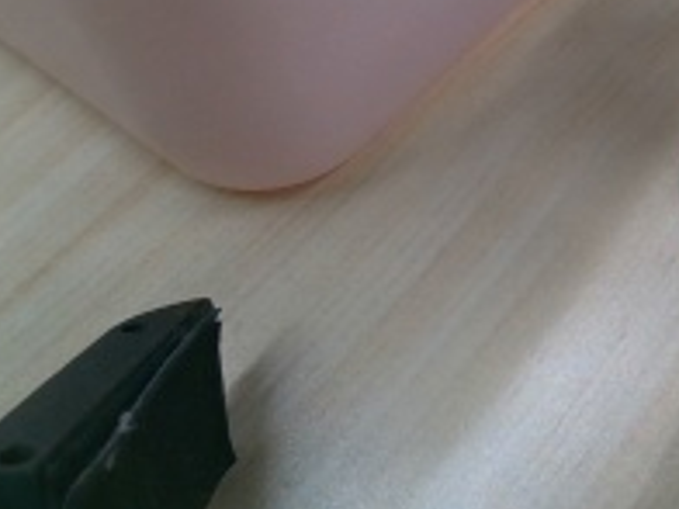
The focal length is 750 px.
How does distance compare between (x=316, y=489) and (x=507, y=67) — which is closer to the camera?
(x=316, y=489)

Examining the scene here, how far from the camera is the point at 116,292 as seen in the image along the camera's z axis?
12.2 centimetres

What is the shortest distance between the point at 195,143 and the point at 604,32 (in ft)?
0.26

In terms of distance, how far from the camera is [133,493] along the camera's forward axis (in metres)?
0.07

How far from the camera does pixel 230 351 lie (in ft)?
0.37

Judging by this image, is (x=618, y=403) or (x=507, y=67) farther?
(x=507, y=67)

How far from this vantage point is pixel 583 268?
4.48 inches

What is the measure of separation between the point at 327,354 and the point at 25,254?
5.2 centimetres

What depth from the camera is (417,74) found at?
0.404 ft

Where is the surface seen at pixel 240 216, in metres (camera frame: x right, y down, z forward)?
(-0.015, -0.006, 0.126)

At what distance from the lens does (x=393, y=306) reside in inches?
4.52

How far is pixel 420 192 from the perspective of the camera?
124mm

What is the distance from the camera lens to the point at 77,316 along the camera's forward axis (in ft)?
0.39

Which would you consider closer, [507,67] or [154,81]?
[154,81]

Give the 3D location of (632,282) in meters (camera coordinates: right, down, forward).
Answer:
(0.045, 0.004, 0.112)

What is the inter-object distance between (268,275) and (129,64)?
0.117 feet

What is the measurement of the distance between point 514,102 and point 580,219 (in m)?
0.03

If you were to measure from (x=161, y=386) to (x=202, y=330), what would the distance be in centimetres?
1.0

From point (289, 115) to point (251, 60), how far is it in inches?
0.48

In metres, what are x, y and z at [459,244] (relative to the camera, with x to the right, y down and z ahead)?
(0.019, -0.002, 0.119)

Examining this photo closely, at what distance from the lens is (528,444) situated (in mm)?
101
